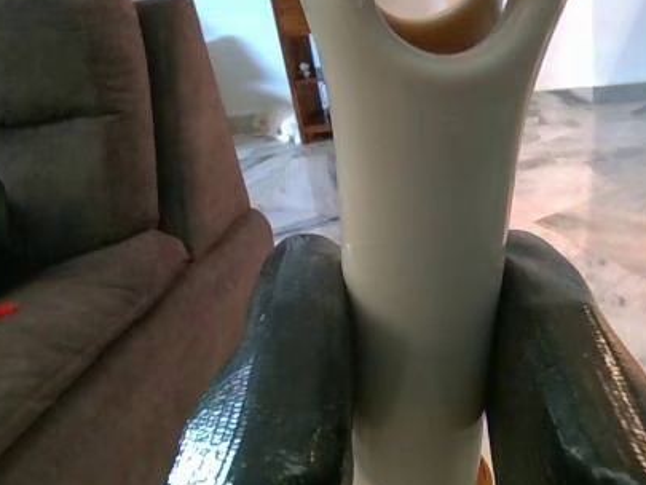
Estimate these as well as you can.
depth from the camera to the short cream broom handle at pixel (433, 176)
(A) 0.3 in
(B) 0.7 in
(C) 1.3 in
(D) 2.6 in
(D)
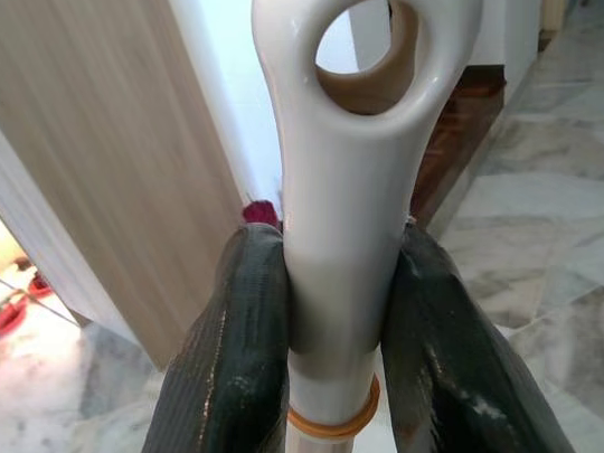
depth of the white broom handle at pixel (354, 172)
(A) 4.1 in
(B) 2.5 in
(B)
